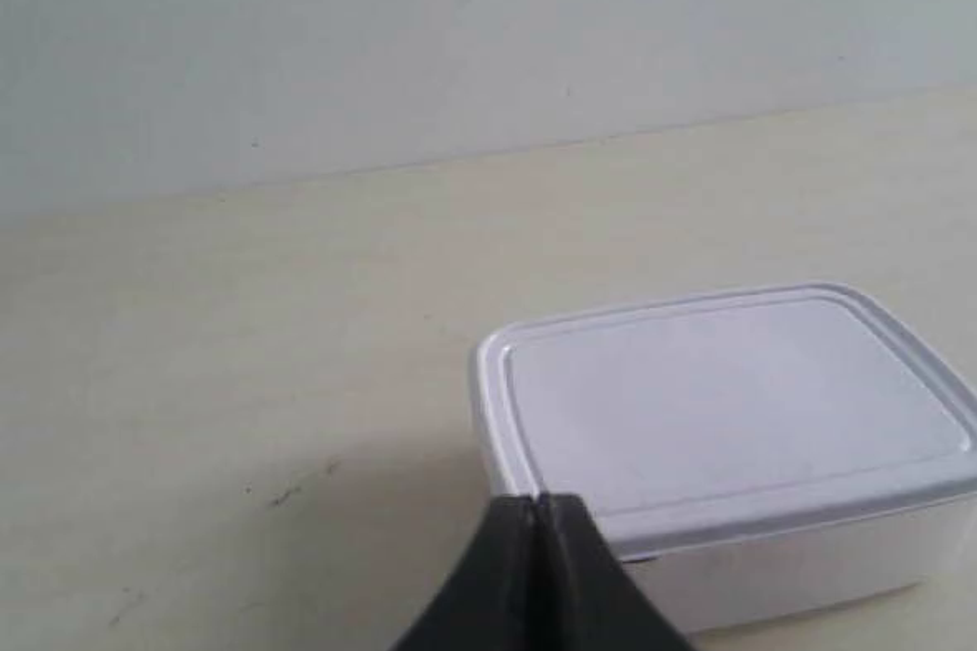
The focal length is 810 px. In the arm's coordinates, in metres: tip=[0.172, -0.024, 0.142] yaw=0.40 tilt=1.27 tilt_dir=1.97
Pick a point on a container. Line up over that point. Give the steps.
Container: at (770, 449)
Going straight down, the gripper lands: below the image
Error right in the image: about 0.084 m
Error up in the image: about 0.129 m
Image right, in the arm's axes = (cos(yaw), sin(yaw)) = (cos(0.40), sin(0.40)) = (0.921, 0.389)
Image up, in the arm's axes = (-sin(yaw), cos(yaw)) = (-0.389, 0.921)
Move = error right * image right + error up * image up = 0.084 * (0.921, 0.389) + 0.129 * (-0.389, 0.921) = (0.027, 0.151) m
New position = tip + move = (0.172, -0.024) + (0.027, 0.151) = (0.199, 0.127) m
Distance to move = sqrt(0.027^2 + 0.151^2) = 0.153 m
Lined up already (within 0.02 m)? 0.153 >= 0.02, so no
